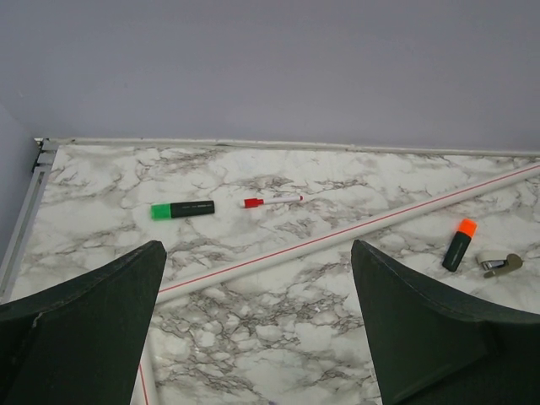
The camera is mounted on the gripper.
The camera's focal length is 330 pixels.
Before the grasp: does the small metal clip fit within a 6 cm grip aperture? Reply YES or NO.

YES

